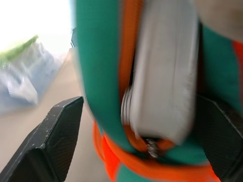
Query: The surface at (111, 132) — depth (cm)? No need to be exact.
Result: 9 centimetres.
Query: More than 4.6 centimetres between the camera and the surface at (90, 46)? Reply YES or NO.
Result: YES.
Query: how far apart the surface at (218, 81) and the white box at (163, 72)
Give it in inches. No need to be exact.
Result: 1 inch.
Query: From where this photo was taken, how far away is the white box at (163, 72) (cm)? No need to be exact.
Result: 7 centimetres.
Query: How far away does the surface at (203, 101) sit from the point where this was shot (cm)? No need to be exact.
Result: 7 centimetres.
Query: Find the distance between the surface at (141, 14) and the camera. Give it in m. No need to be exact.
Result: 0.07 metres.
